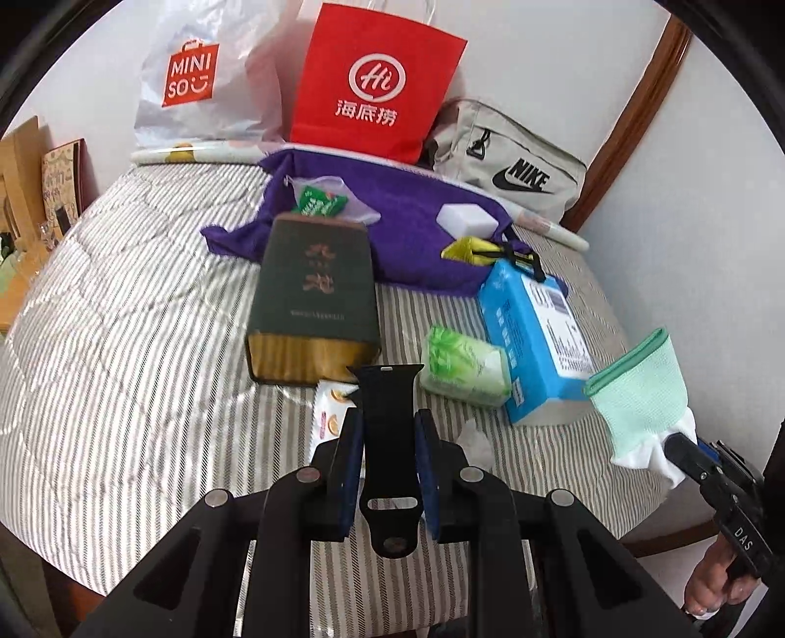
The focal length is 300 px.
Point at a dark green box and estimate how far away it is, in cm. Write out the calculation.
Location: (311, 300)
Opposite edges: (254, 297), (377, 303)
Apparent size = √((377 - 254)² + (303 - 297)²) = 123 px
Actual size ≈ 7.6 cm
Depth = focal length · actual size / apparent size = 300 · 7.6 / 123 = 18.5 cm
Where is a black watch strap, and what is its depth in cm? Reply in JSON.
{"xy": [389, 442], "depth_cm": 11.9}
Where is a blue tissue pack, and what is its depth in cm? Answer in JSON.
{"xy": [533, 334], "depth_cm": 23.3}
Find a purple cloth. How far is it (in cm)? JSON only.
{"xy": [393, 216], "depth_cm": 36.2}
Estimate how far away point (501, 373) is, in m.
0.239
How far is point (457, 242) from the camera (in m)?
0.311
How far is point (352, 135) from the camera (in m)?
0.409
